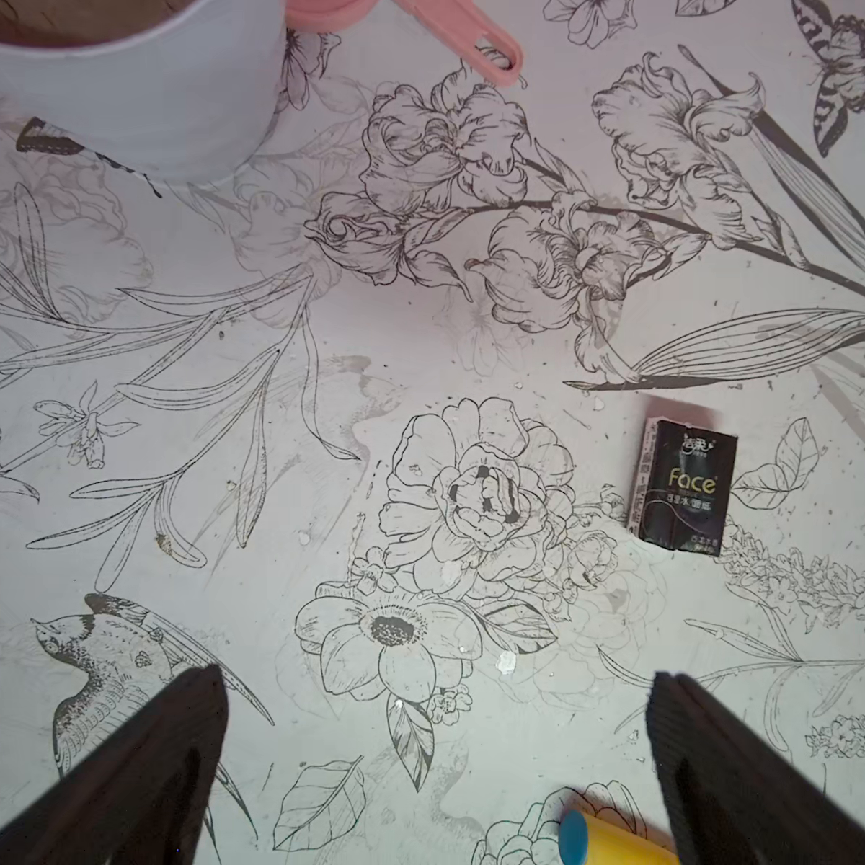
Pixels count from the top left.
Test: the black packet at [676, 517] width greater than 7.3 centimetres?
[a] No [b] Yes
a

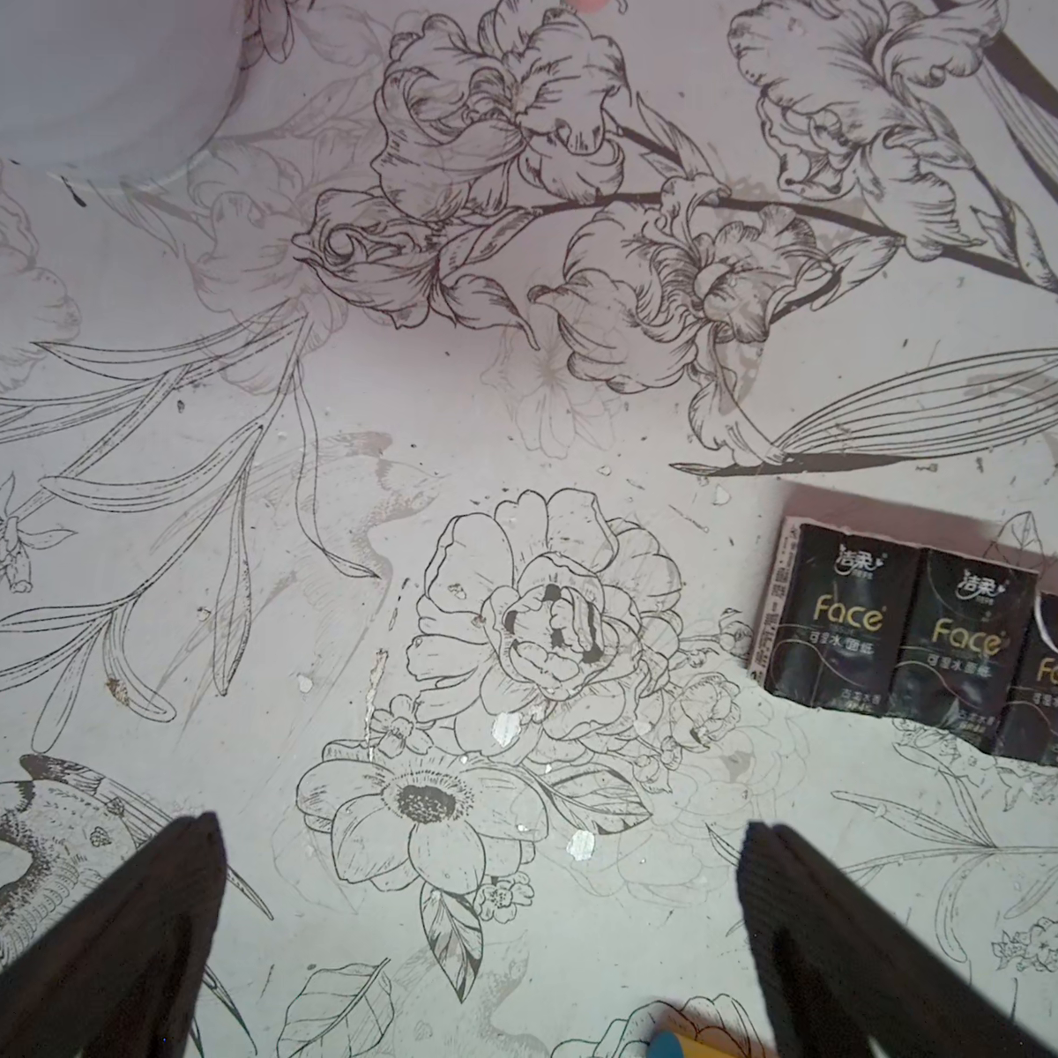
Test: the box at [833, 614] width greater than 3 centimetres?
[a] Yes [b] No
a

